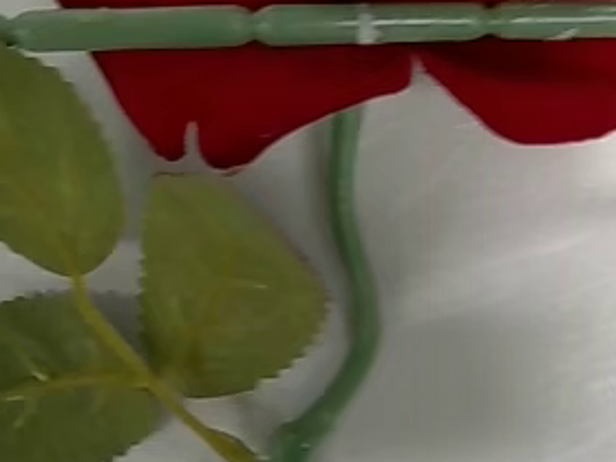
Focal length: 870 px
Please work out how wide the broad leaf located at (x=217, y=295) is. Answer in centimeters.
3.0 cm
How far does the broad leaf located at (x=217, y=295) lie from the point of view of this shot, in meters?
0.144 m
